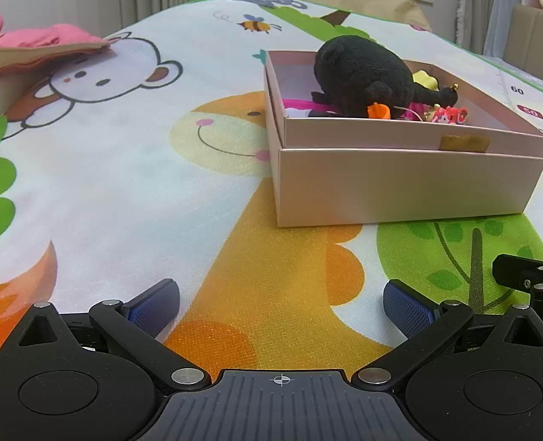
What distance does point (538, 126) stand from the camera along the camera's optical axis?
1.181ft

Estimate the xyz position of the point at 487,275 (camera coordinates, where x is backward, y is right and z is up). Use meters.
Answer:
(-0.154, 0.127, -0.034)

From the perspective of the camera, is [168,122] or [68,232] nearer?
[68,232]

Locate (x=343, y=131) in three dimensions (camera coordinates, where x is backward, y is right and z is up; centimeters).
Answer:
(-14.9, 3.5, 4.4)

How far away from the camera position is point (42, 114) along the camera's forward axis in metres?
0.279

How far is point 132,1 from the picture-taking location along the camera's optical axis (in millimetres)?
1464

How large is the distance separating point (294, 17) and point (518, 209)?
55.0 cm

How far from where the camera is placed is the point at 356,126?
147mm

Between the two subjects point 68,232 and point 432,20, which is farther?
point 432,20

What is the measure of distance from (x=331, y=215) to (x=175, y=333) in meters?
0.106

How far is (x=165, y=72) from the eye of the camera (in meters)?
0.373

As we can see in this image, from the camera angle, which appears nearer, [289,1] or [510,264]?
[510,264]

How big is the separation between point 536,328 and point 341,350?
7.9 cm

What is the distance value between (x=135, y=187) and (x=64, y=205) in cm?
6.0

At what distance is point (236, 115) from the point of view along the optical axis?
1.031ft

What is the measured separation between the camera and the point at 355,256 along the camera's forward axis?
0.548 ft

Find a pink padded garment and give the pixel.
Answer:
[4,38]

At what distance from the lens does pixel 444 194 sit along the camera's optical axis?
176 mm
